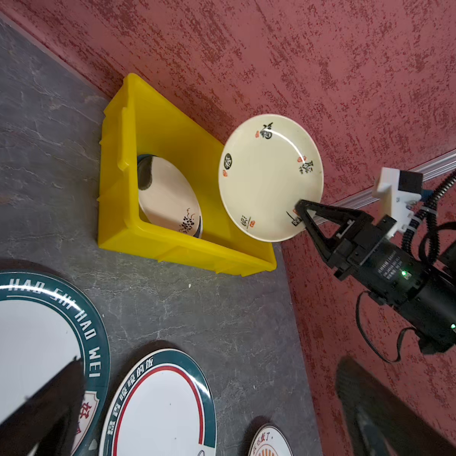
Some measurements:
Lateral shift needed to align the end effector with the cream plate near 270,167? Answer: Right: 8 centimeters
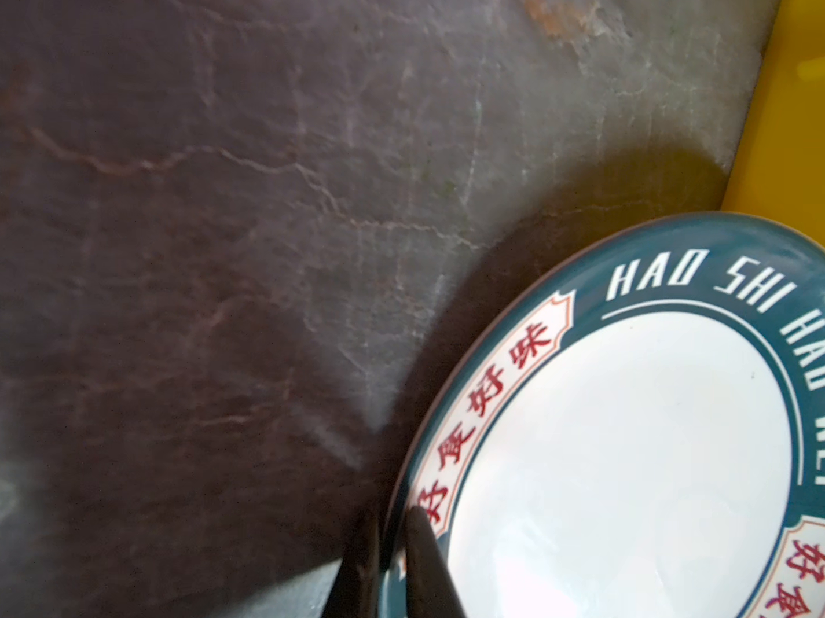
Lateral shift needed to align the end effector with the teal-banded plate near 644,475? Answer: Right: 8 centimeters
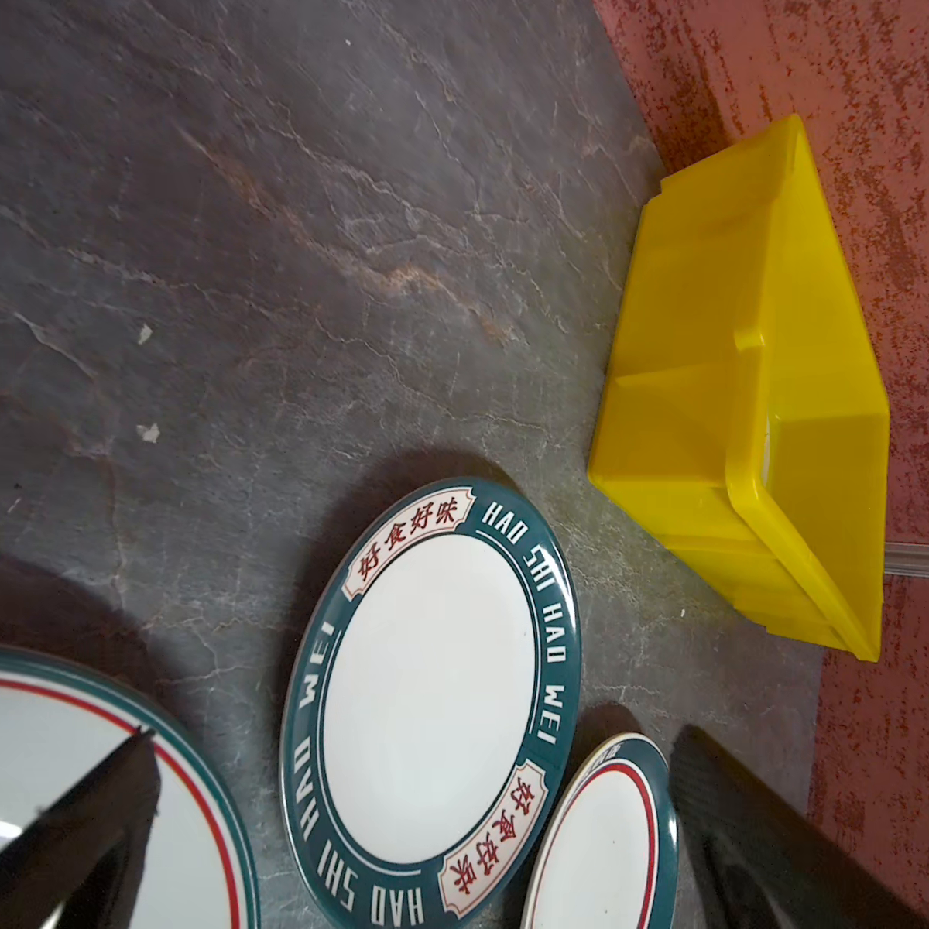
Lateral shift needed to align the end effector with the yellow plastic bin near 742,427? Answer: Right: 16 centimeters
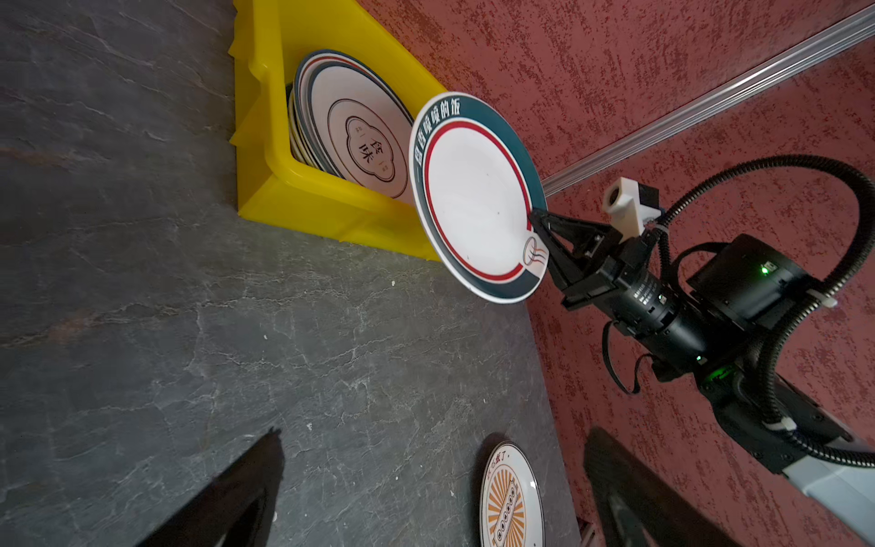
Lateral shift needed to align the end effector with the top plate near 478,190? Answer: Right: 4 centimeters
